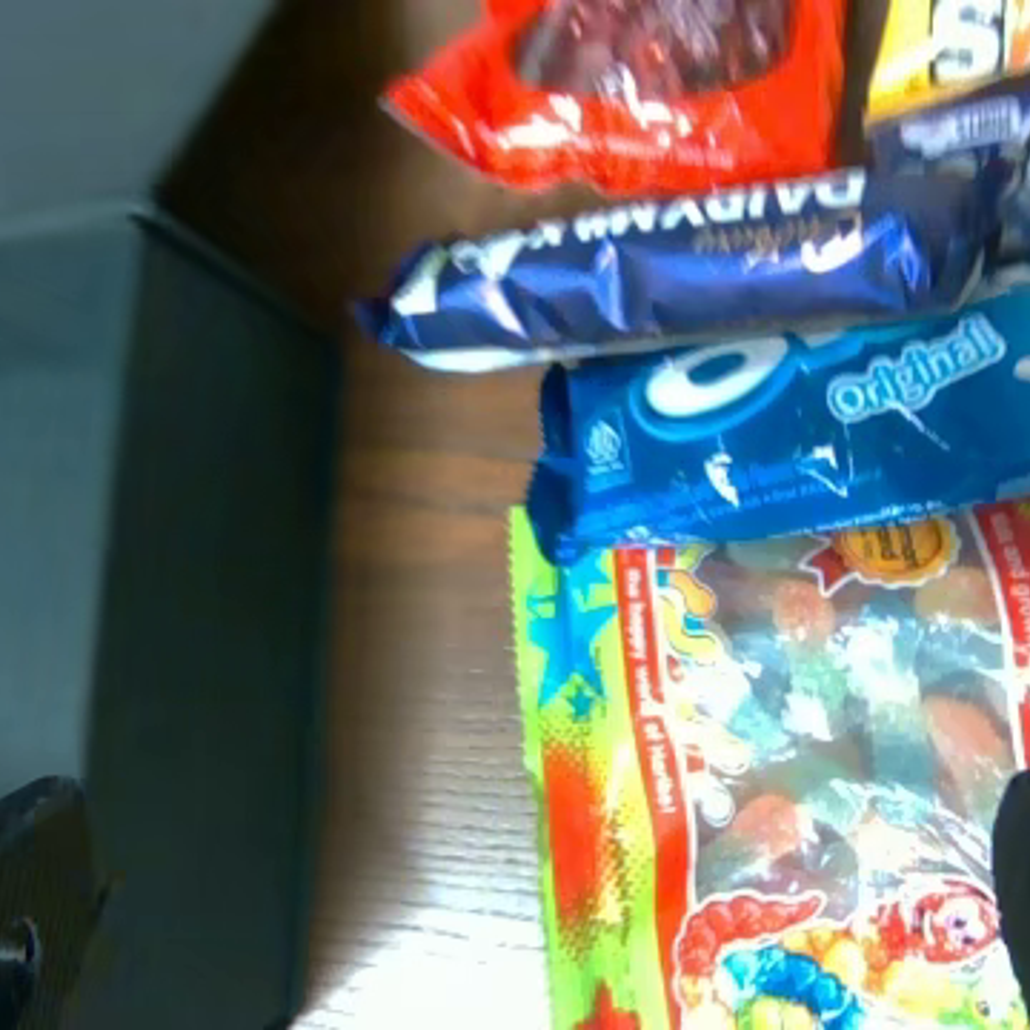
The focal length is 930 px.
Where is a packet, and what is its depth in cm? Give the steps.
Position in the image: (656, 98)
Edge pixels: (384, 97), (839, 97)
Size in pixels = 839 - 384 = 455 px
Physical size: about 10.7 cm
Distance = focal length * physical size / size in pixels = 930 * 10.7 / 455 = 21.9 cm
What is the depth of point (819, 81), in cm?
20.9
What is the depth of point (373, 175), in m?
0.263
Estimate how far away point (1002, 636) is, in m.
0.184
